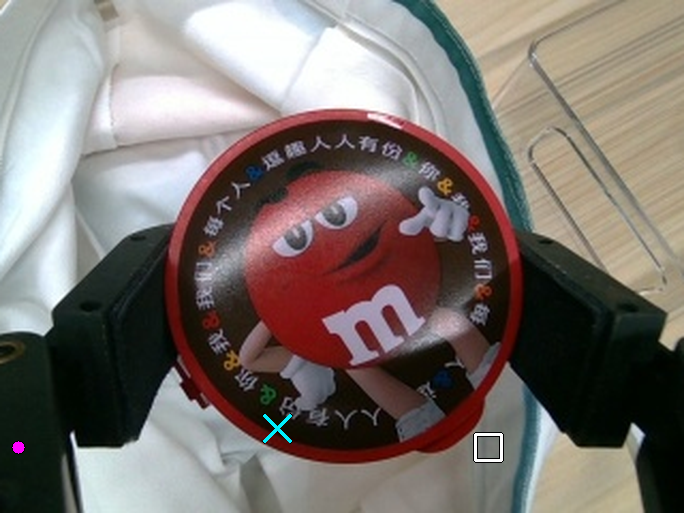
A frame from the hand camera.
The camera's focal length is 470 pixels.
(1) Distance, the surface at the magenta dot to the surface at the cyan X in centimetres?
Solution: 3.6
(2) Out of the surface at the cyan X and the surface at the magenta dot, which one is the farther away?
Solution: surface at the cyan X
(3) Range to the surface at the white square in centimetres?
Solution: 16.4
